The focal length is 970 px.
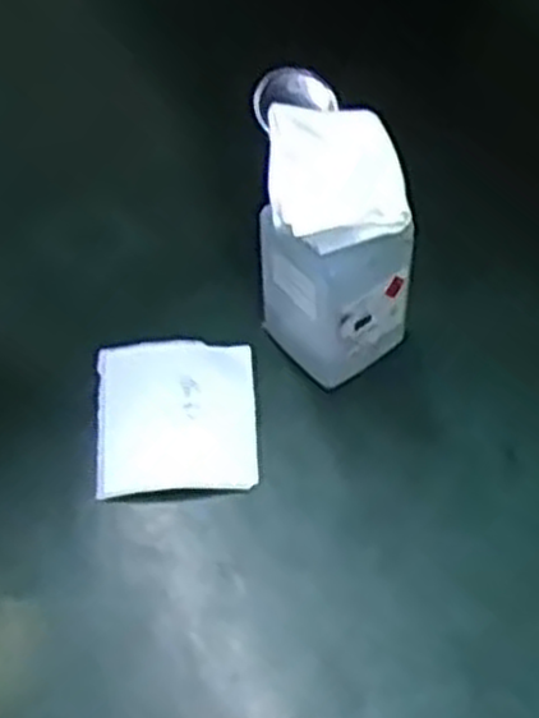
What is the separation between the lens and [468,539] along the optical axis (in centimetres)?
42.4

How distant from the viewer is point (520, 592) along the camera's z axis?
405 mm

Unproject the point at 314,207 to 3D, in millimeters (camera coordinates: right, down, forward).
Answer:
(18, -56, 393)

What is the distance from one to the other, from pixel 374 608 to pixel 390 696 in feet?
0.13

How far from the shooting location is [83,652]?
0.39 metres

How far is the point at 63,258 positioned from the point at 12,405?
0.09m

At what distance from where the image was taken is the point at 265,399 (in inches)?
18.62

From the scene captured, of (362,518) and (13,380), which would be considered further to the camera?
(13,380)

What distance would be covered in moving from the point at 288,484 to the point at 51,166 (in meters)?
0.20

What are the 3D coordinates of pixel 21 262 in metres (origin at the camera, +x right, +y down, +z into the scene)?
(-0.123, -0.045, 0.518)

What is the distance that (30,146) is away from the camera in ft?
1.63

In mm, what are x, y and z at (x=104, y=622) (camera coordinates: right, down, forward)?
(-69, 109, 399)

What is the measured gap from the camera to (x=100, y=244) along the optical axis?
1.811 ft

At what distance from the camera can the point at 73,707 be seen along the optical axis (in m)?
0.38

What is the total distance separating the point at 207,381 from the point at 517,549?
0.17 m

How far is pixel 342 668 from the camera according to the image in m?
0.39

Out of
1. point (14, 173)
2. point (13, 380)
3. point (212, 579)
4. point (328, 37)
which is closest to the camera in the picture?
point (212, 579)

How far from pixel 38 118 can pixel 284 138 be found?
0.15m

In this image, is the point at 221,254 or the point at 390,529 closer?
the point at 390,529

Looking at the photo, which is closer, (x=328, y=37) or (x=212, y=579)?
(x=212, y=579)

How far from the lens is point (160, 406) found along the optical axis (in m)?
0.46

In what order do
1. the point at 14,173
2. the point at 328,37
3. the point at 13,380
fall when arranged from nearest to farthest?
the point at 14,173, the point at 13,380, the point at 328,37
